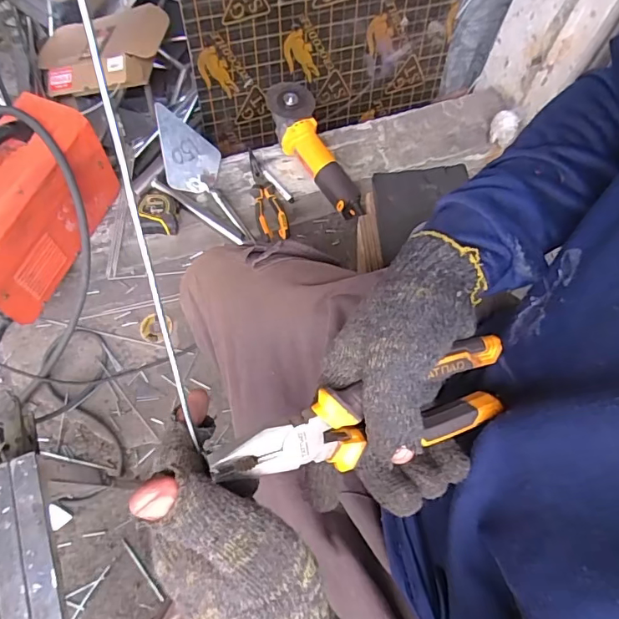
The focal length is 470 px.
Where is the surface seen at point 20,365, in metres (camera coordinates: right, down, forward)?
(-0.559, 0.108, 0.842)

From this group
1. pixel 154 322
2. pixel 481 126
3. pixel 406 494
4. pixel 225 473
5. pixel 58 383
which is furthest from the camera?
pixel 481 126

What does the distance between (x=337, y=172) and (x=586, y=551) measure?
0.783 m

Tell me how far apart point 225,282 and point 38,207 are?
35.2cm

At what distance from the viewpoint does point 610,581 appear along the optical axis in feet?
0.709

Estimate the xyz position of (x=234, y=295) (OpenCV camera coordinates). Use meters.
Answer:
(-0.097, -0.017, 0.573)

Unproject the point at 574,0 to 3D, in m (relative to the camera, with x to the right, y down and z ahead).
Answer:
(0.439, -0.523, 0.841)

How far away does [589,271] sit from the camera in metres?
0.280

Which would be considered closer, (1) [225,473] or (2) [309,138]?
(1) [225,473]

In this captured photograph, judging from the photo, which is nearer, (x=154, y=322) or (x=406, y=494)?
(x=406, y=494)

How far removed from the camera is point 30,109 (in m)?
0.692

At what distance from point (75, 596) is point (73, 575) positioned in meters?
0.029

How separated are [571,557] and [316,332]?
1.022ft

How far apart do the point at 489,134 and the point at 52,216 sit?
87.3 centimetres

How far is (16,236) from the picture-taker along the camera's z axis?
663 mm

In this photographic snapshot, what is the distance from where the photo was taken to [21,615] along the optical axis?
376 millimetres

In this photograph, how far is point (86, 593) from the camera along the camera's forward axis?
2.329ft

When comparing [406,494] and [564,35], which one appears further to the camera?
[564,35]

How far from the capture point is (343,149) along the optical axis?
985 millimetres

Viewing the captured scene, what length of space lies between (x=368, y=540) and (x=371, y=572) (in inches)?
0.97

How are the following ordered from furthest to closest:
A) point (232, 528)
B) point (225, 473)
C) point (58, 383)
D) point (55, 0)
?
point (55, 0)
point (58, 383)
point (225, 473)
point (232, 528)

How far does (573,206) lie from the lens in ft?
1.104

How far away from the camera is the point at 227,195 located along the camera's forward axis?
916 millimetres
